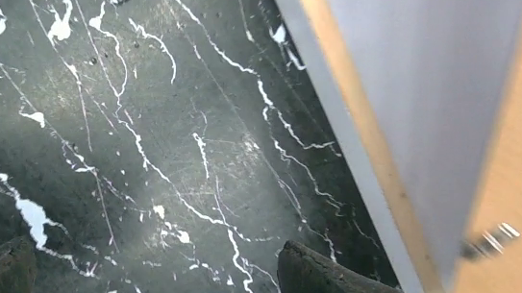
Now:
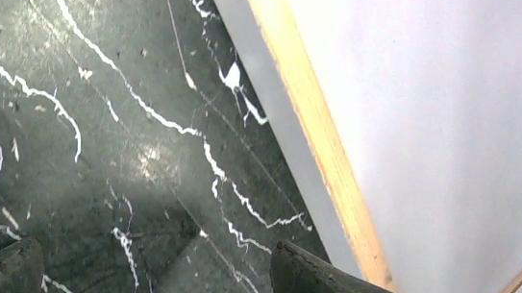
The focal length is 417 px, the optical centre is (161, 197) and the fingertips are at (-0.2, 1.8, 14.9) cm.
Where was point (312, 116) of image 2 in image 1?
[337, 60]
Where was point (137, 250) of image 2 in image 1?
[209, 151]
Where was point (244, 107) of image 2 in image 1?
[288, 56]
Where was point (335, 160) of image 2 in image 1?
[355, 94]
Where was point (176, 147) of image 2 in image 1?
[238, 81]
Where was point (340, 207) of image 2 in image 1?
[360, 129]
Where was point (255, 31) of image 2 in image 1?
out of view
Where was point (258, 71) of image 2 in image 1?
[297, 31]
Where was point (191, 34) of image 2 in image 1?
[251, 4]
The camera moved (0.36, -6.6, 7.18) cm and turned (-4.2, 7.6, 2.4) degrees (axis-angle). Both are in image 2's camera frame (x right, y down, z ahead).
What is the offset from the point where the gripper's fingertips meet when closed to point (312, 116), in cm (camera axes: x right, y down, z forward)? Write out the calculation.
In image 1: (337, 60)
Lens distortion: small
Corrected for the turn = (337, 60) rotated by (4.2, -7.6, -2.4) degrees = (272, 26)
Parallax in y = 26 - 116 = -90 px
Pixels from centre = 26 - 197 = -171 px
Depth = (focal length * move down - pixels from centre * move ahead) / parallax = (417 * (-6.6) - (-171) * 7.18) / (-90) = (-2752.2 - (-1227.78)) / (-90) = -1524.42 / (-90) = 16.9 cm
Right of the camera = (x - centre x) * depth / focal length = (312 - 161) * 16.9 / 417 = 6.1 cm
Down from the camera = (y - centre y) * depth / focal length = (116 - 197) * 16.9 / 417 = -3.3 cm
Offset = (right, down, depth) - fingertips = (6.1, -3.3, 16.9) - (-0.2, 1.8, 14.9) = (6.3, -5.1, 2.0) cm
Between the fingers? no
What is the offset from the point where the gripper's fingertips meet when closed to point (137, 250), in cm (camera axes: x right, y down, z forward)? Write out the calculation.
In image 1: (209, 151)
Lens distortion: small
Corrected for the turn = (209, 151) rotated by (4.2, -7.6, -2.4) degrees = (151, 119)
Parallax in y = 119 - 250 = -131 px
Pixels from centre = 119 - 197 = -78 px
Depth = (focal length * move down - pixels from centre * move ahead) / parallax = (417 * (-6.6) - (-78) * 7.18) / (-131) = (-2752.2 - (-560.04)) / (-131) = -2192.16 / (-131) = 16.7 cm
Right of the camera = (x - centre x) * depth / focal length = (137 - 161) * 16.7 / 417 = -1.0 cm
Down from the camera = (y - centre y) * depth / focal length = (250 - 197) * 16.7 / 417 = 2.1 cm
Offset = (right, down, depth) - fingertips = (-1.0, 2.1, 16.7) - (-0.2, 1.8, 14.9) = (-0.8, 0.3, 1.8) cm
Between the fingers? maybe
